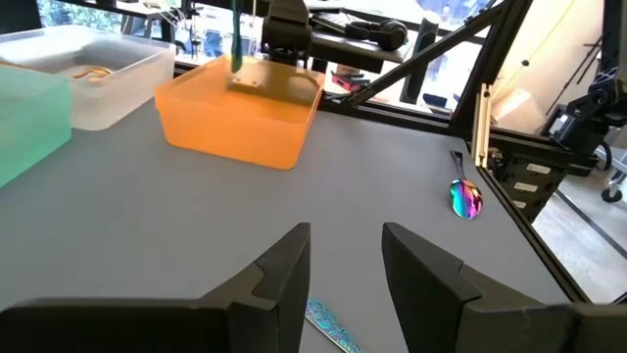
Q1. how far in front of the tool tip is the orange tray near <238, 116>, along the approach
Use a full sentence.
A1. Measured along the approach axis, the fingertips are short of the orange tray near <238, 116> by 25.2cm.

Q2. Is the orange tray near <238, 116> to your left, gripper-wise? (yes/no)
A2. Yes

